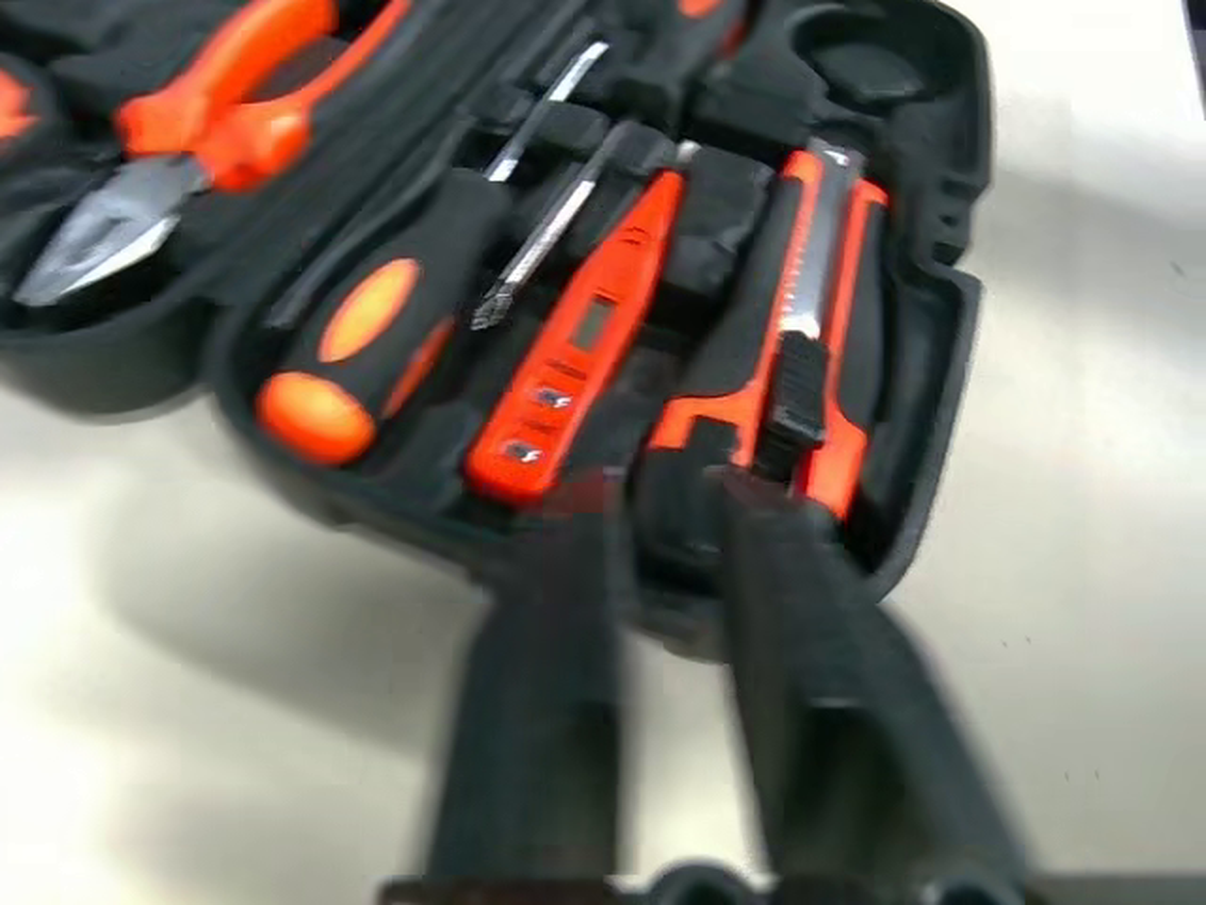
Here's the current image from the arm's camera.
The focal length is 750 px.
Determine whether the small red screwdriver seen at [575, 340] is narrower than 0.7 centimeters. no
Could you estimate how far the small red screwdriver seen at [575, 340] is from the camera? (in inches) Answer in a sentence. In this image, the depth of the small red screwdriver seen at [575, 340] is roughly 6.0 inches.
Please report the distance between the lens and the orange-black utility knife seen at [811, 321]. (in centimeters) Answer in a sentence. The orange-black utility knife seen at [811, 321] has a depth from the camera of 15.1 centimeters.
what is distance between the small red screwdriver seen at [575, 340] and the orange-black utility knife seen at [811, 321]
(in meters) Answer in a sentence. A string stretched from the small red screwdriver seen at [575, 340] to the orange-black utility knife seen at [811, 321] would measure 0.048 meters.
